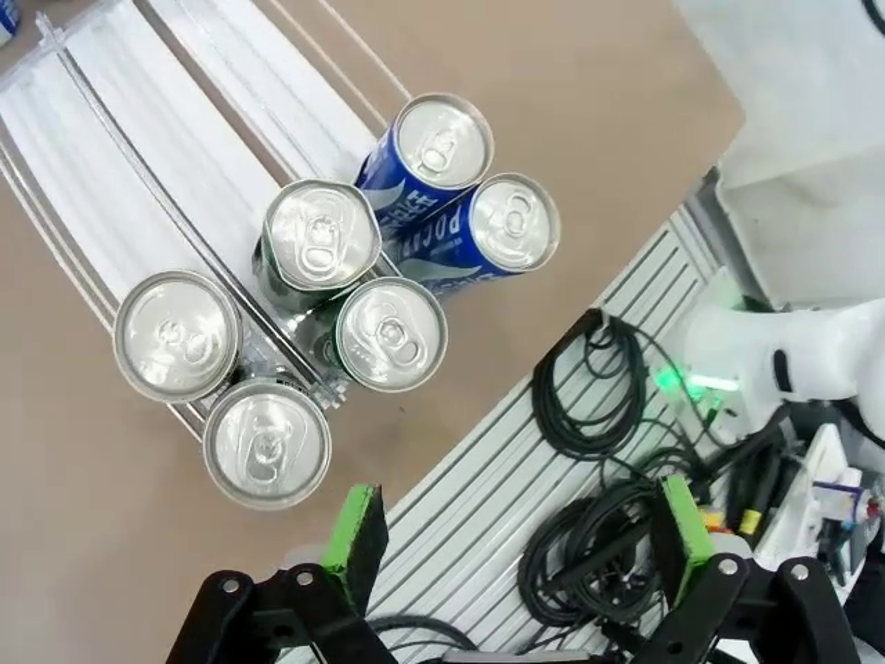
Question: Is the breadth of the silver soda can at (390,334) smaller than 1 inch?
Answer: no

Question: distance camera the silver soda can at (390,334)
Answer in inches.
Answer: 8.6 inches

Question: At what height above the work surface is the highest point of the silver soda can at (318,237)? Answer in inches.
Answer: 5.7 inches

